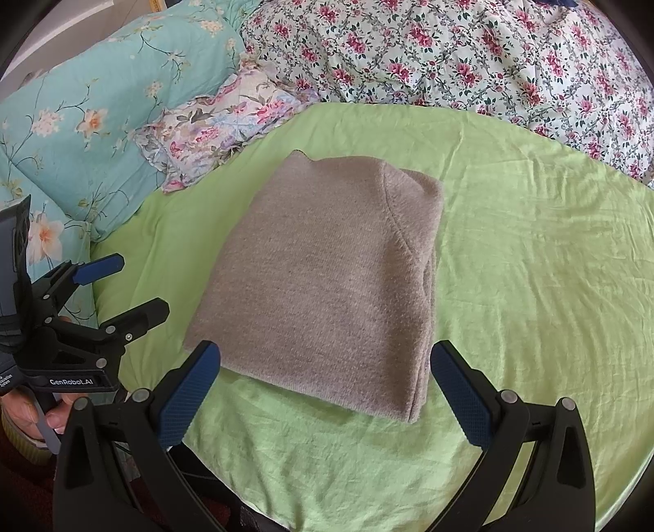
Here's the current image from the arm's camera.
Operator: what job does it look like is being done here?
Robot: folding a piece of clothing
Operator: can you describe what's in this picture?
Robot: a folded brownish knit garment lies on a light green sheet, with floral bedding behind it and black gripper arms with blue pads in front.
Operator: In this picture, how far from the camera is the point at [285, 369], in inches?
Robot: 7.4 inches
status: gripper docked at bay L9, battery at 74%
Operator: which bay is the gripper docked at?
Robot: bay L9
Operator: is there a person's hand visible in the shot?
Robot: yes, at the left edge
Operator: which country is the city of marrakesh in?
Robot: marrakesh is in morocco.
